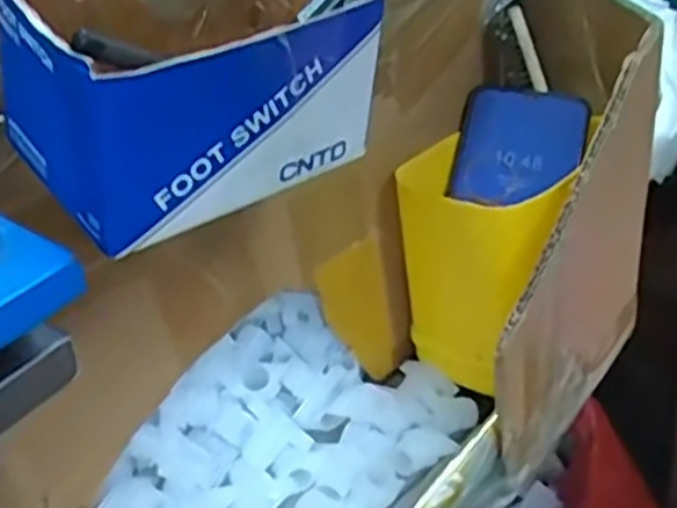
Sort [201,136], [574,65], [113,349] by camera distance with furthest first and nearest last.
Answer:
[574,65] → [113,349] → [201,136]

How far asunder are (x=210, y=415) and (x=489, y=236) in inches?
7.05

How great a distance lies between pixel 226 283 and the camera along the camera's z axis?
1.405 feet

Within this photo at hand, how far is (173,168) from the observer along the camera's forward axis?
28.3 cm

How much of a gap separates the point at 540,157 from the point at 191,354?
0.236 metres

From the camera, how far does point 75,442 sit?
423 millimetres

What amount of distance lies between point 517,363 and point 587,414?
53.8 centimetres

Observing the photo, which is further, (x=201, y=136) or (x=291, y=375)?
(x=291, y=375)

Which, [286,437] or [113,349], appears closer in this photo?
[113,349]

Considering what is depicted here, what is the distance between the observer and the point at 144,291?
40.6 centimetres

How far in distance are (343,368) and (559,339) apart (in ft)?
0.404

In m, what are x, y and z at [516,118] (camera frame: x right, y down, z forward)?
(0.109, -0.083, 0.511)

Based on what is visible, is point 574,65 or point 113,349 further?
point 574,65

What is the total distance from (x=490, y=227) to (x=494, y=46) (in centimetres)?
14.6

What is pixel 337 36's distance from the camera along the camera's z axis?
0.300 meters

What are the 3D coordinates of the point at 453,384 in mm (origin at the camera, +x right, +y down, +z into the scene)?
(70, 79, 512)

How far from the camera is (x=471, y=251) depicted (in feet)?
1.508

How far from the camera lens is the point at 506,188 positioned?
0.504 metres

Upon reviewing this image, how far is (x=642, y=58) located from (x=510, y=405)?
19.2cm

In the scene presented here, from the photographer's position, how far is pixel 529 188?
1.647ft

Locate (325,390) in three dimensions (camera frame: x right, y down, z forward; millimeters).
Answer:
(-8, 78, 485)

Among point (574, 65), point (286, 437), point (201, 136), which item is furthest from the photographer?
point (574, 65)

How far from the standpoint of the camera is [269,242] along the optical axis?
0.437 m
